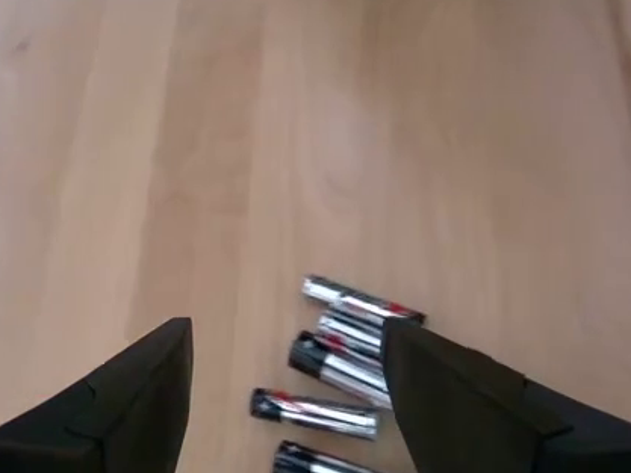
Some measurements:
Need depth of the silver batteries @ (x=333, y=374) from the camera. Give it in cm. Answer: 16.2
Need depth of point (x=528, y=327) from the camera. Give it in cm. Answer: 16.8
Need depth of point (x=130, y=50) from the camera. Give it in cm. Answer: 25.3
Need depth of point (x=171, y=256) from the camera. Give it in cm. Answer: 20.2
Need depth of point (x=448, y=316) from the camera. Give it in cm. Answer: 17.4
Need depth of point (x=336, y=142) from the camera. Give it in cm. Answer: 20.8
